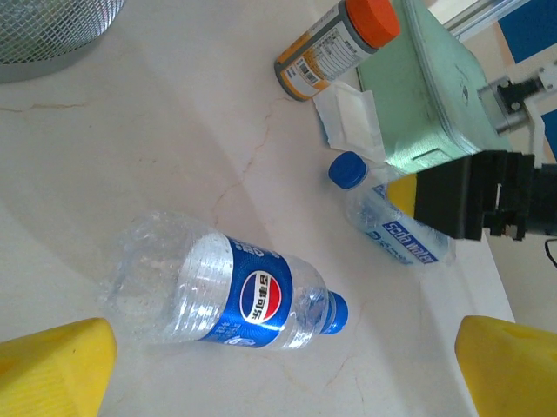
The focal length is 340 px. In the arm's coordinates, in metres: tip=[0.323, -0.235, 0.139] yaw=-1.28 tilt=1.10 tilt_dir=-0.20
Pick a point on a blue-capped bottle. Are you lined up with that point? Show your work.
Blue-capped bottle: at (186, 282)
Where the gripper would land if it went straight down: (125, 355)
Gap right in the picture ≈ 0.002 m
Gap up in the picture ≈ 0.028 m
Picture right, in the arm's axes = (cos(yaw), sin(yaw)) = (cos(-1.28), sin(-1.28)) = (0.287, -0.958)
Picture up, in the arm's axes = (-sin(yaw), cos(yaw)) = (0.958, 0.287)
Move = gap right × picture right + gap up × picture up = 0.002 × (0.287, -0.958) + 0.028 × (0.958, 0.287) = (0.027, 0.006) m
Target = tip + move = (0.323, -0.235) + (0.027, 0.006) = (0.350, -0.229) m
Distance to move = √(0.027² + 0.006²) = 0.028 m
Lined up (within 0.02 m)? 0.028 ≥ 0.02, so no
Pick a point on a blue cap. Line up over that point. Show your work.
Blue cap: at (349, 168)
Where the gripper would land if it went straight down: (125, 355)
Gap right in the picture ≈ 0.148 m
Gap up in the picture ≈ 0.153 m
Picture right, in the arm's axes = (cos(yaw), sin(yaw)) = (cos(-1.28), sin(-1.28)) = (0.287, -0.958)
Picture up, in the arm's axes = (-sin(yaw), cos(yaw)) = (0.958, 0.287)
Move = gap right × picture right + gap up × picture up = 0.148 × (0.287, -0.958) + 0.153 × (0.958, 0.287) = (0.189, -0.098) m
Target = tip + move = (0.323, -0.235) + (0.189, -0.098) = (0.512, -0.333) m
Distance to move = √(0.189² + (-0.098)²) = 0.213 m
Lined up before the move (within 0.02 m)? 0.213 ≥ 0.02, so no
